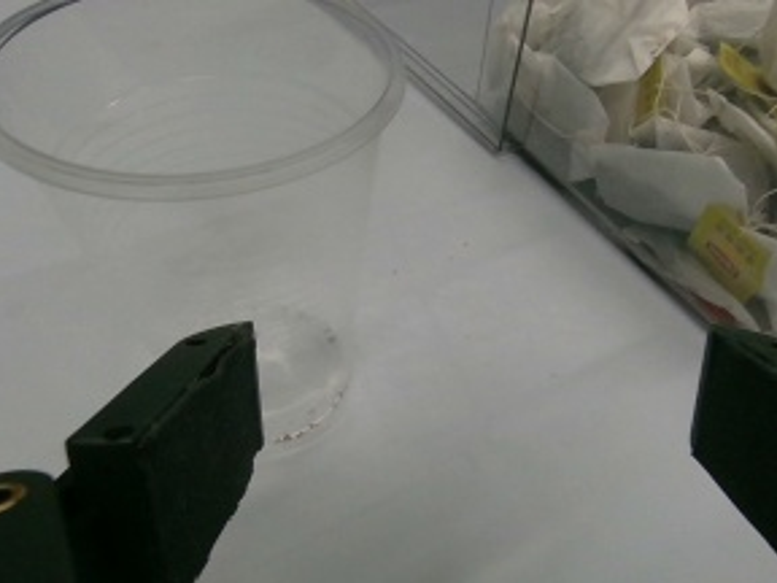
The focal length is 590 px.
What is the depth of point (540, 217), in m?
0.228
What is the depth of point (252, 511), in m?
0.146
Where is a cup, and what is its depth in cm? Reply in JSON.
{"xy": [192, 114], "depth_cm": 13.4}
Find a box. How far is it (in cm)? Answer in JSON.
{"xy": [759, 130], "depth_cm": 16.8}
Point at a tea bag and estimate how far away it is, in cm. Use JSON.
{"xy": [665, 203], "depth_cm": 19.3}
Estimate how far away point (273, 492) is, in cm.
15.0
